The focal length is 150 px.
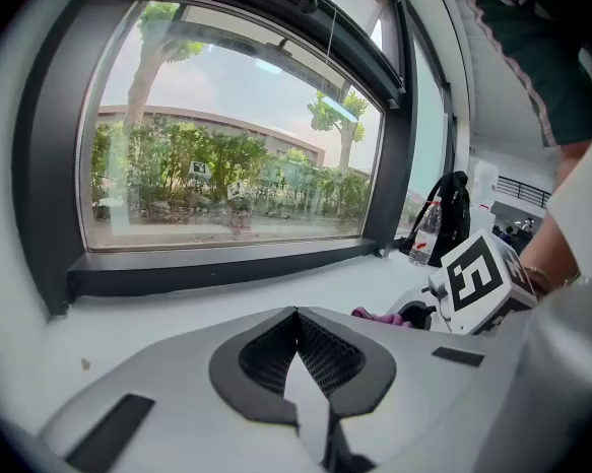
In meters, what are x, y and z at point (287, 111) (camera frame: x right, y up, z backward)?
(-0.020, 0.312, -0.316)

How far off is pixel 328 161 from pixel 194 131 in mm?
366

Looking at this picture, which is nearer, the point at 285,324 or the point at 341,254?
the point at 285,324

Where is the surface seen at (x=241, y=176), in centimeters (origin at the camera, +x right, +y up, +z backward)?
(-12.2, 13.5, -31.7)

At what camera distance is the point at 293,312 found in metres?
0.098

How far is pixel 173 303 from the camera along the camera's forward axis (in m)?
0.198

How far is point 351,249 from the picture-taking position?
0.488 m

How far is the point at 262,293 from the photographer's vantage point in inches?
11.12

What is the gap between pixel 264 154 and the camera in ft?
1.078

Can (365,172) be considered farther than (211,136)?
Yes

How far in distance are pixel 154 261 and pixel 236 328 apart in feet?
0.802

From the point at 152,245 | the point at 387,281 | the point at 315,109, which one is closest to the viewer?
the point at 152,245

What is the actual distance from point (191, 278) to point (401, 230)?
3.998 feet

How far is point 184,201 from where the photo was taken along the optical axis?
10.46 inches

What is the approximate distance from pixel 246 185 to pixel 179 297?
265 mm

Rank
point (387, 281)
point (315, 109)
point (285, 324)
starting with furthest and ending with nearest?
point (387, 281) > point (315, 109) > point (285, 324)

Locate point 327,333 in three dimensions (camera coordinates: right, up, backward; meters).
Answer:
(0.016, -0.051, -0.072)

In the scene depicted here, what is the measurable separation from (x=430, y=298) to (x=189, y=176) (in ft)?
1.435

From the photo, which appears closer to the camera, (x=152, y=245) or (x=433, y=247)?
(x=152, y=245)

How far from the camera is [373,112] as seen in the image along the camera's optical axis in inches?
18.61

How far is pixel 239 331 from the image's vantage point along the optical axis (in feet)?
0.233

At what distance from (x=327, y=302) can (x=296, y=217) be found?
24.5cm

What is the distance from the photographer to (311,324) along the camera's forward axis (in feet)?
0.279
